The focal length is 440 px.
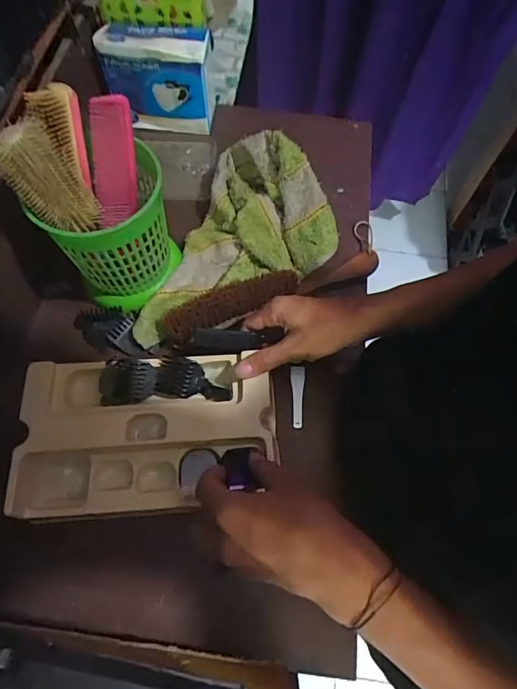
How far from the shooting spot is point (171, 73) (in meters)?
0.534

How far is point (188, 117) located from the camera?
0.595 metres

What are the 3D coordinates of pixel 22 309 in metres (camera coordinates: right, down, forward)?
(-0.255, -0.039, 0.484)

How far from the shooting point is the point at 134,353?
1.582 feet

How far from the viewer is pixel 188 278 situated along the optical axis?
49.7 centimetres

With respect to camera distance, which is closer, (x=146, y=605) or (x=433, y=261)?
(x=146, y=605)

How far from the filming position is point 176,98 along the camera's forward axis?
0.564 metres

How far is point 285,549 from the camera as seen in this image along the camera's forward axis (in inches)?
10.94

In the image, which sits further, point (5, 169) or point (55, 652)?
point (5, 169)

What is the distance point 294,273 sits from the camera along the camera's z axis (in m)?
0.491

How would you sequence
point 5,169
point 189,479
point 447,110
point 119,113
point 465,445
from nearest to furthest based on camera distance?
point 5,169 < point 119,113 < point 465,445 < point 189,479 < point 447,110

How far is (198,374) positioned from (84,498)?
0.491 ft

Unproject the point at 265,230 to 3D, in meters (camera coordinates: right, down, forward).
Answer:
(0.008, -0.134, 0.509)

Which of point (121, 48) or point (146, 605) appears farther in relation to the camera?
point (121, 48)

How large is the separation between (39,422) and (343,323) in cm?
28.7

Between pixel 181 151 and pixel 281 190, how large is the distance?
184mm

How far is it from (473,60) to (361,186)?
0.648 meters

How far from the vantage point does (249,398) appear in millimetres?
408

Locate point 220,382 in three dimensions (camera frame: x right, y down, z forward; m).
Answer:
(-0.038, 0.039, 0.453)

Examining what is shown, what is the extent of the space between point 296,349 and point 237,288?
0.114 meters

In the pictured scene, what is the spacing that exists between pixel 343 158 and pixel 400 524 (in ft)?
1.799

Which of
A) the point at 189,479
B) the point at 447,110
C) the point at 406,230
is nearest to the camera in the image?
the point at 189,479

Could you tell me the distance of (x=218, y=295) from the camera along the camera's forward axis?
0.474 metres
